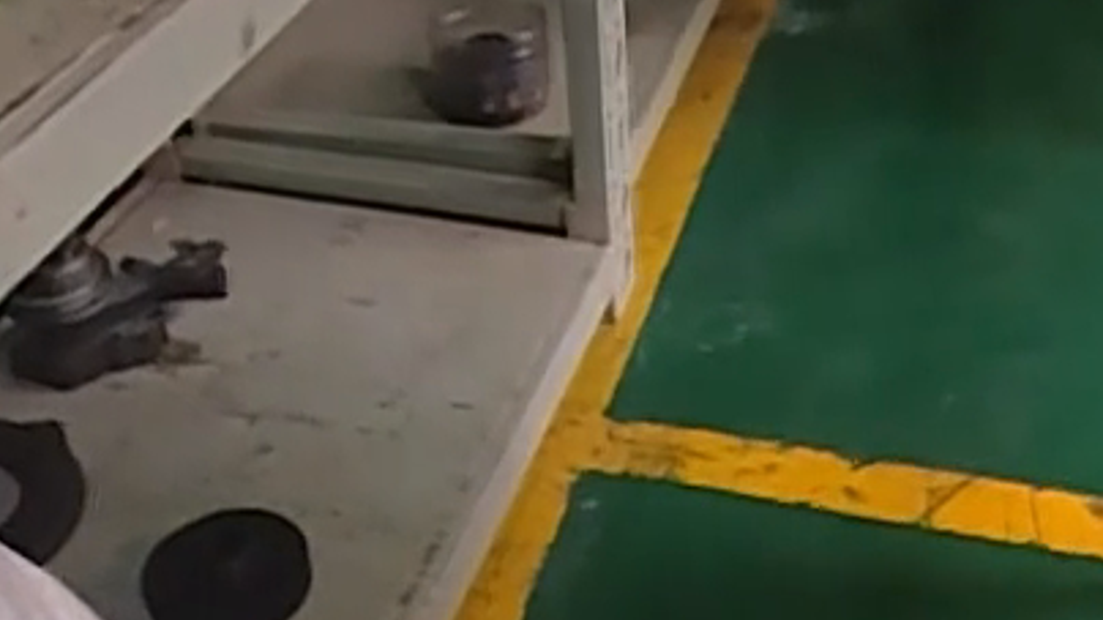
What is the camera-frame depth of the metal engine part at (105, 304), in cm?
157.3
